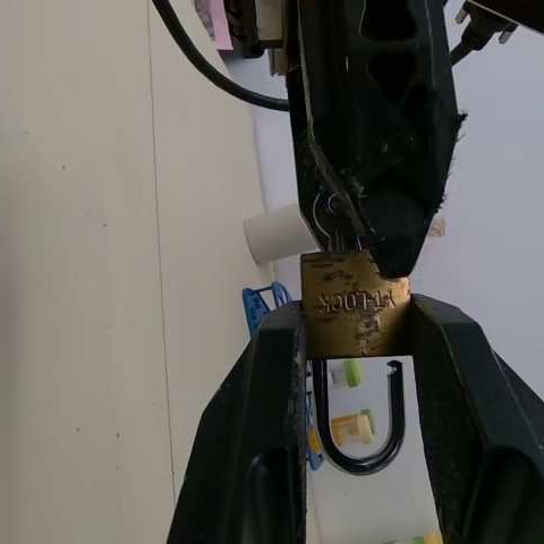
object width the brass padlock (inches)	0.9
camera depth of the brass padlock (inches)	3.8
